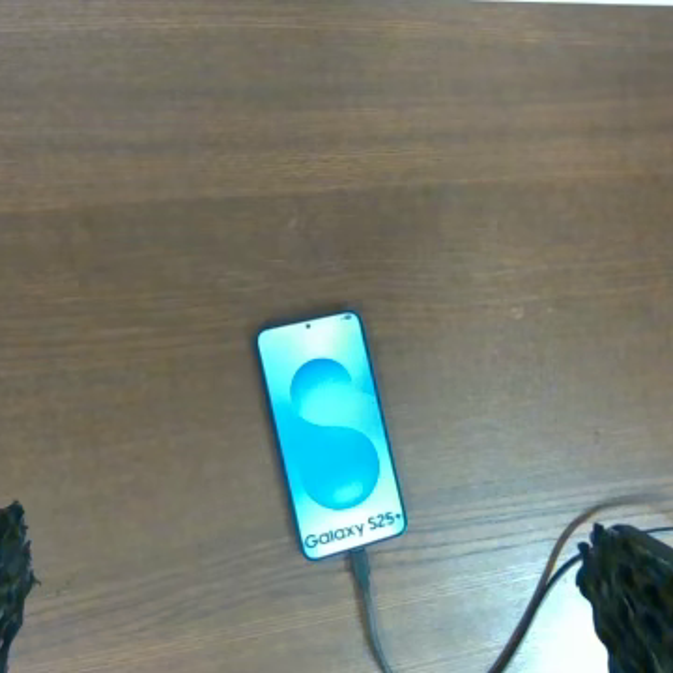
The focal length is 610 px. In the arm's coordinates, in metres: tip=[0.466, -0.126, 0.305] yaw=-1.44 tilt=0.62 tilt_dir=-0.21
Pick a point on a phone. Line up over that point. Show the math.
Phone: pixel (320, 382)
Going straight down, the gripper lands at: (206, 448)
Offset right in the picture: about 0.074 m
Offset up in the picture: about 0.045 m
Picture right, in the arm's axes = (cos(yaw), sin(yaw)) = (cos(-1.44), sin(-1.44)) = (0.130, -0.991)
Picture up, in the arm's axes = (-sin(yaw), cos(yaw)) = (0.991, 0.130)
Move = offset right * picture right + offset up * picture up = 0.074 * (0.130, -0.991) + 0.045 * (0.991, 0.130) = (0.054, -0.067) m
Target = tip + move = (0.466, -0.126) + (0.054, -0.067) = (0.520, -0.193) m
Distance to move = sqrt(0.054^2 + (-0.067)^2) = 0.086 m
Lined up to begin with (within 0.02 m)? 0.086 >= 0.02, so no
